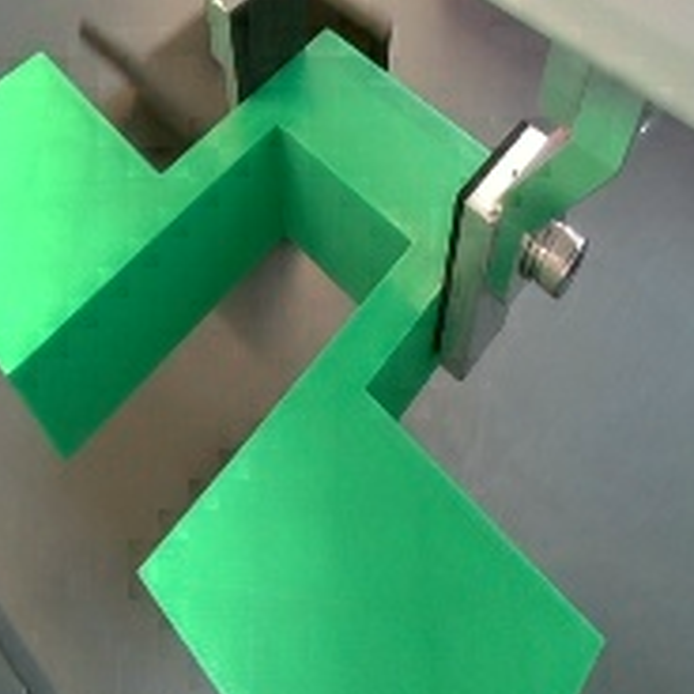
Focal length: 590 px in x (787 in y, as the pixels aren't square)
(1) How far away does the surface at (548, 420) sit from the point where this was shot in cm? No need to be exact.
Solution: 24
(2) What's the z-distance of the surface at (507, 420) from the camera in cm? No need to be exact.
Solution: 24
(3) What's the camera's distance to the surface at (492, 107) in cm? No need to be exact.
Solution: 31
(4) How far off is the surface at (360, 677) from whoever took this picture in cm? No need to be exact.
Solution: 9
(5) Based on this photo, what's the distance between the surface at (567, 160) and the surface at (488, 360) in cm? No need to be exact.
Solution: 15
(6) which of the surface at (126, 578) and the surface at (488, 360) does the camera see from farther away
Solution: surface at (488, 360)
